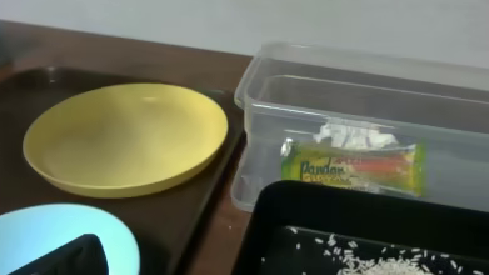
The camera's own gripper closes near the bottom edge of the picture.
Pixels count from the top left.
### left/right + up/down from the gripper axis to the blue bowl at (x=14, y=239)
177 millimeters left, then 100 millimeters down.

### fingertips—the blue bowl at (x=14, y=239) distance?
Roughly 238 millimeters.

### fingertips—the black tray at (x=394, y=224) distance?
Roughly 228 millimeters.

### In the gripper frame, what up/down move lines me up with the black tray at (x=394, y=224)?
127 millimeters down.

